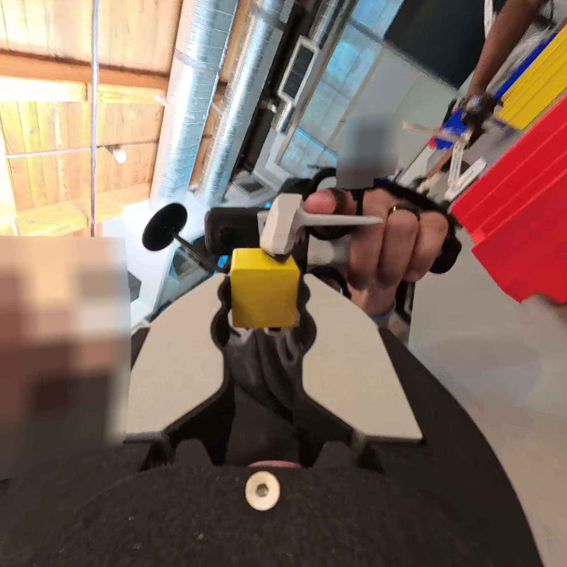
Q1. Distance of the red bin at (526, 218) from the lens?
A: 0.154 m
B: 0.055 m
C: 0.092 m
D: 0.256 m
A1. D

Q2. Please report the distance between the lens and the spot at (345, 261).
A: 0.103 m
B: 0.204 m
A2. B

Q3. Find the distance between the spot at (158, 553) and the camera.
A: 0.039 m
B: 0.020 m
A3. A

Q4. Which is closest to the camera between the spot at (488, 360) and the spot at (194, 184)?
A: the spot at (488, 360)
B: the spot at (194, 184)
A4. A

Q5. Estimate the distance from the camera to the spot at (314, 49).
A: 7.194 m
B: 3.807 m
A5. B

Q6. In this image, is the spot at (297, 301) over 0.05 m away from the camera?
A: Yes
B: No
A6. A

Q7. Find the real distance, not the image one, between the spot at (297, 301) and the red bin at (526, 218).
A: 0.473 m
B: 0.248 m
A7. B

Q8. Estimate depth: the spot at (97, 139).
A: 1.494 m
B: 2.882 m
A8. B

